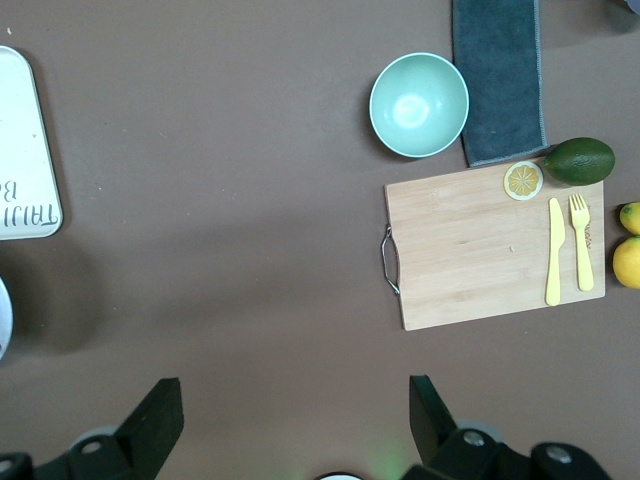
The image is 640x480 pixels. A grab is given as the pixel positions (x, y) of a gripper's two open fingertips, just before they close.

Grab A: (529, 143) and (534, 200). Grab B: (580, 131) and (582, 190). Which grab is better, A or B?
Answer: B

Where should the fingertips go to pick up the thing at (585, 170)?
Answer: [[569, 192], [576, 130]]

